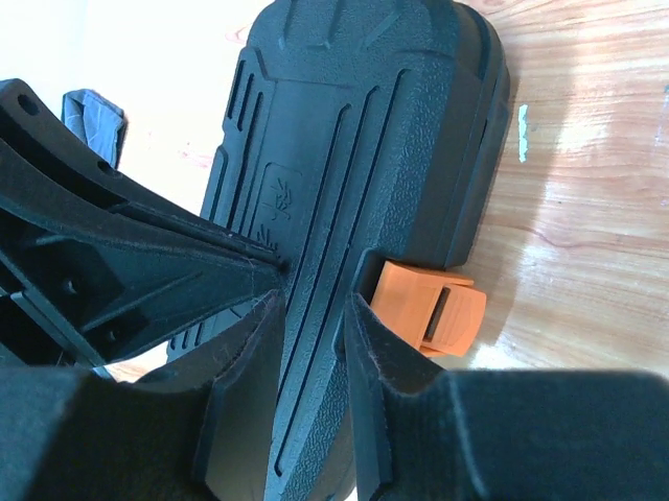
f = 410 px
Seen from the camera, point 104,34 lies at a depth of 58.7 centimeters.
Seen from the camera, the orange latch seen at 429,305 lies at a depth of 15.8 centimeters.
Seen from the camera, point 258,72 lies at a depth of 20.3 centimeters.
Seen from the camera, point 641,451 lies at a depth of 3.0 centimeters.
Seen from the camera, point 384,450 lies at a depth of 5.7 centimeters.
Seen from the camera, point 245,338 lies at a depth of 9.8 centimeters.
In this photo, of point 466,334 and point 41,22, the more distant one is point 41,22.
